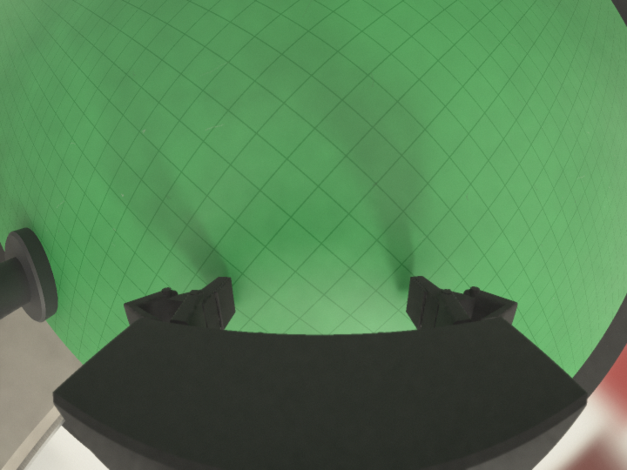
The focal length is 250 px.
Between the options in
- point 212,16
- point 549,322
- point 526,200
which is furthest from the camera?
point 549,322

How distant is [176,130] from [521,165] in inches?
7.91

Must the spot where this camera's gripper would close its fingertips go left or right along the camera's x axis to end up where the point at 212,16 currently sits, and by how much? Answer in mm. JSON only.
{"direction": "left", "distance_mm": 61}

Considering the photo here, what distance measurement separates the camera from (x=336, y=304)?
0.129m

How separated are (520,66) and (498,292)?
15.5 centimetres

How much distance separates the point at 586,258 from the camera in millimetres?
127

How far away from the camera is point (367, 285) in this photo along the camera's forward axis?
0.417 ft

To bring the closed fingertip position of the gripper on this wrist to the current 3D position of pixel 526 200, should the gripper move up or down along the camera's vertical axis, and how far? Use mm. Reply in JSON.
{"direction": "up", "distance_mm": 54}

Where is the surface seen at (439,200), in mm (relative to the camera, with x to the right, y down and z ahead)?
(66, -18, 117)

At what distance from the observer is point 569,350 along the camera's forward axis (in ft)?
0.502

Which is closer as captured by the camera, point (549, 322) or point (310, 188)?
point (310, 188)

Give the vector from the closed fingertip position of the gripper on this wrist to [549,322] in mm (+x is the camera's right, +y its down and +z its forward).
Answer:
(206, 46, 17)

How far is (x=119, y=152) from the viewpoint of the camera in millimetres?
109

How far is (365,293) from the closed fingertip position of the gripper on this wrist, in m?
0.024

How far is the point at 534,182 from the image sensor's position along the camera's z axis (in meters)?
0.114

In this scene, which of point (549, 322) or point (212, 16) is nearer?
point (212, 16)

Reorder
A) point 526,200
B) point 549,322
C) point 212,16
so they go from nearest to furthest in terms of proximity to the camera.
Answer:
point 212,16 < point 526,200 < point 549,322

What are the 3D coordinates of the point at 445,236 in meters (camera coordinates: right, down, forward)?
(0.071, 0.001, 0.121)

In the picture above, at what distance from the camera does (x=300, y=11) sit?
0.309 feet

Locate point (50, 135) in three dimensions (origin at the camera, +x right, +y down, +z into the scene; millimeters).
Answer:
(-205, -78, 102)

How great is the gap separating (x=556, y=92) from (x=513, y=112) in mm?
65

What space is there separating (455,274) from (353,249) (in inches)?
2.53

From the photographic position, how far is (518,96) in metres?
0.102

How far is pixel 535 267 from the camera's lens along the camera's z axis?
127mm

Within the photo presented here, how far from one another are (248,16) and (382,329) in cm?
19.3

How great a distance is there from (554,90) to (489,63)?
2.80 inches
